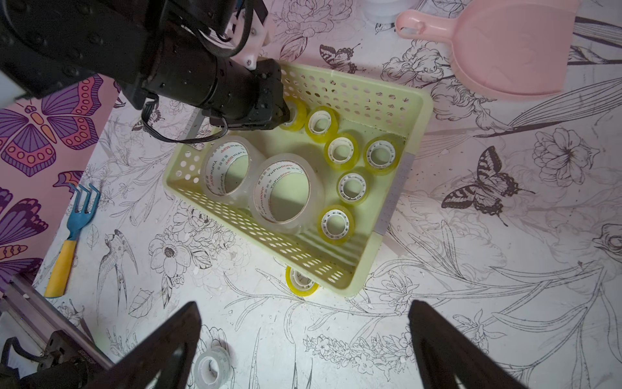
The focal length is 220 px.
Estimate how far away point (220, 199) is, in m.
0.32
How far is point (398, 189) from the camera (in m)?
0.21
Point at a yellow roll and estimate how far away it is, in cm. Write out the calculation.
Position in the image: (322, 122)
Opposite edges: (306, 132), (337, 116)
Span in pixels = √((337 - 306)² + (132 - 116)²) = 35 px
Actual span ≈ 5.1 cm
Depth = focal length × actual span / span in pixels = 220 × 5.1 / 35 = 32.1 cm
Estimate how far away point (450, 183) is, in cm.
27.2
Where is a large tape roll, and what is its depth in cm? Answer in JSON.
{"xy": [232, 147], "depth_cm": 35.0}
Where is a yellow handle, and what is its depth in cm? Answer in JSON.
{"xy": [55, 290], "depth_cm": 41.9}
